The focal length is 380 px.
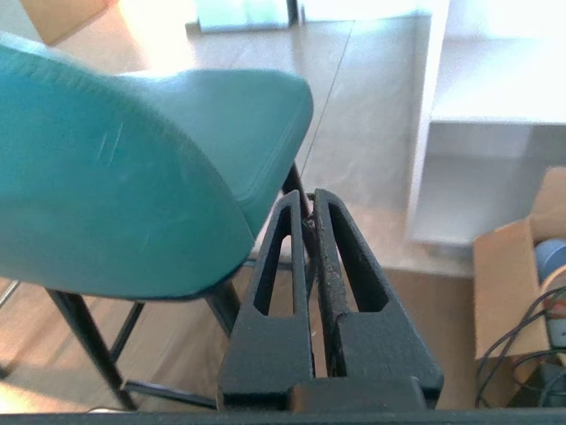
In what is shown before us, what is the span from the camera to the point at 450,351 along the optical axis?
0.804 metres

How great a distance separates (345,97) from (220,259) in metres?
1.353

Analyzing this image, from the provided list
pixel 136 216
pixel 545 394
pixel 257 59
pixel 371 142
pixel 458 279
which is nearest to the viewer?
pixel 136 216

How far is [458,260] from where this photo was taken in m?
0.957

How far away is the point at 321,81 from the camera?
1674 millimetres

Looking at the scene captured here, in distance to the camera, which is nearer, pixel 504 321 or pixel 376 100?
pixel 504 321

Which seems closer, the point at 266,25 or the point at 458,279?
the point at 458,279

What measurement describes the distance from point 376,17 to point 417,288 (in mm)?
1650

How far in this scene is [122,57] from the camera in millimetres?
2253

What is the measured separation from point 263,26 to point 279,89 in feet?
6.255

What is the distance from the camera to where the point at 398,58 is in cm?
169.6

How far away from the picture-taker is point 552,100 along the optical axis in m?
0.618

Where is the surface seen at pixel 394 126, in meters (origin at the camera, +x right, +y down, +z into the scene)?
(0.410, -0.312, 1.380)

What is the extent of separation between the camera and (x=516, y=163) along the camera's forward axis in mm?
1025

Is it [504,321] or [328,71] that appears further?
[328,71]

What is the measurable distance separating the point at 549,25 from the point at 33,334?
4.694 ft

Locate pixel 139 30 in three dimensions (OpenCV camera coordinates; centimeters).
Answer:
(-96.0, -121.6, 250.9)

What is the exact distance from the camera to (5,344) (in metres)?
0.995

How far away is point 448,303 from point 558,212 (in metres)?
0.303

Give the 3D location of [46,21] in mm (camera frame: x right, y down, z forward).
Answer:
(-1617, -1305, 2539)

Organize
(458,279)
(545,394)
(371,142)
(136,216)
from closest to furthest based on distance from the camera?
(136,216) → (545,394) → (458,279) → (371,142)

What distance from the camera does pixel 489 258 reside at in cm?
76.8

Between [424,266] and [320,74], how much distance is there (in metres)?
1.087
